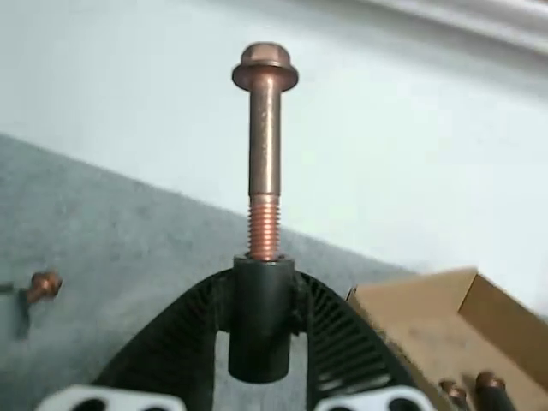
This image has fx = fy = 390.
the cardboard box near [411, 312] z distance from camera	33.3 cm
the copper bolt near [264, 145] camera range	11.1 cm
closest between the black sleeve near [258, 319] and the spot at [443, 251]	the black sleeve near [258, 319]
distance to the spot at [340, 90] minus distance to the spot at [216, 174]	-5.8 cm
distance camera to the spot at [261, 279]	10.3 cm
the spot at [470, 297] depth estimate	35.7 cm
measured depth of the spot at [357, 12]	34.7 cm
